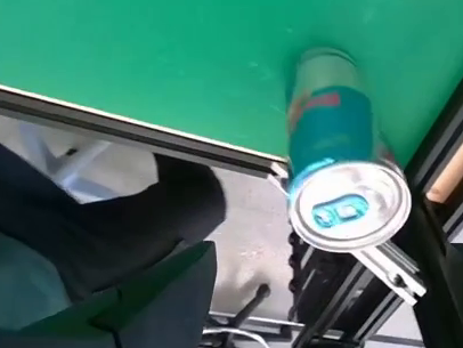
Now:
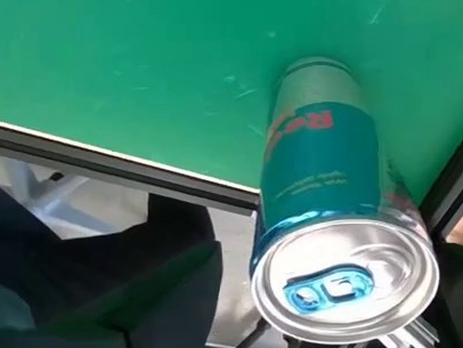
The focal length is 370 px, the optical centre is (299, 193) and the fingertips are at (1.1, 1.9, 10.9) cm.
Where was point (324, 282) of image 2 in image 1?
[336, 207]
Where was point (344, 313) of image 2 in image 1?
[349, 229]
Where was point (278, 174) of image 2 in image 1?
[307, 137]
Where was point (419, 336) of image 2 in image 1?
[402, 265]
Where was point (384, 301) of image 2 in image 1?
[378, 218]
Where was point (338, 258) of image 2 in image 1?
[346, 190]
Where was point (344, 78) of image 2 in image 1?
[349, 66]
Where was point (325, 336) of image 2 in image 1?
[335, 246]
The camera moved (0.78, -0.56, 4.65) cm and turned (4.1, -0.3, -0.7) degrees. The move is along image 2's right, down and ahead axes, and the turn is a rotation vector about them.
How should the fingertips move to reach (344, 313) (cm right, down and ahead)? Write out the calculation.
In image 1: (349, 229)
Lens distortion: small
With the camera's turn undone = (349, 229) rotated by (-4.1, 0.3, 0.7) degrees = (351, 257)
Disparity in y = 257 - 313 = -56 px
Pixels from centre = 257 - 193 = 64 px
Depth = (focal length × move down - pixels from centre × move ahead) / disparity = (370 × (-0.56) - 64 × 4.65) / (-56) = (-207.2 - 297.6) / (-56) = -504.8 / (-56) = 9.0 cm
Right of the camera = (x - centre x) × depth / focal length = (344 - 299) × 9.0 / 370 = 1.1 cm
Down from the camera = (y - centre y) × depth / focal length = (313 - 193) × 9.0 / 370 = 2.9 cm
From the fingertips = (right, down, depth) - fingertips = (1.1, 2.9, 9.0) - (1.1, 1.9, 10.9) = (0.0, 1.0, -1.9) cm
If I closed now, would that point be between the fingertips? yes
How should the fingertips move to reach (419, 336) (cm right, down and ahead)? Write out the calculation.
In image 1: (402, 265)
Lens distortion: small
With the camera's turn undone = (402, 265) rotated by (-4.1, 0.3, 0.7) degrees = (405, 294)
Disparity in y = 294 - 336 = -42 px
Pixels from centre = 294 - 193 = 101 px
Depth = (focal length × move down - pixels from centre × move ahead) / disparity = (370 × (-0.56) - 101 × 4.65) / (-42) = (-207.2 - 469.65) / (-42) = -676.85 / (-42) = 16.1 cm
Right of the camera = (x - centre x) × depth / focal length = (419 - 299) × 16.1 / 370 = 5.2 cm
Down from the camera = (y - centre y) × depth / focal length = (336 - 193) × 16.1 / 370 = 6.2 cm
From the fingertips = (right, down, depth) - fingertips = (5.2, 6.2, 16.1) - (1.1, 1.9, 10.9) = (4.1, 4.3, 5.2) cm
If I closed now, would that point be between the fingertips? no
